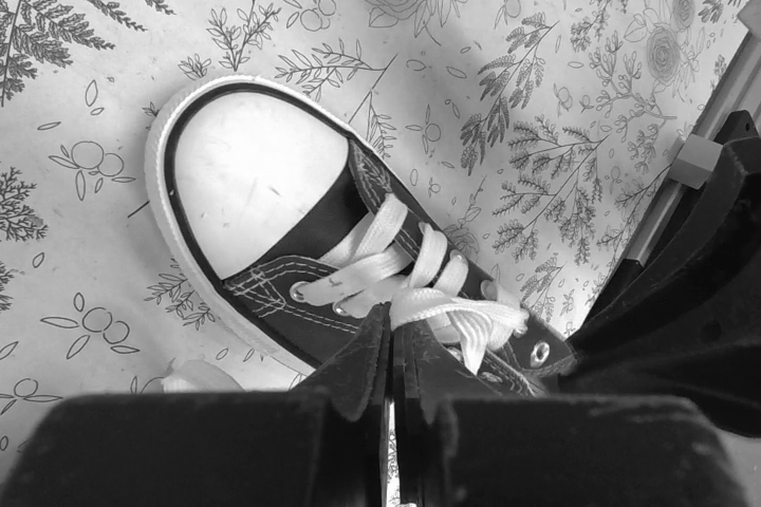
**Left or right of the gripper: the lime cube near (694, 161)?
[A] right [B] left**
[A] right

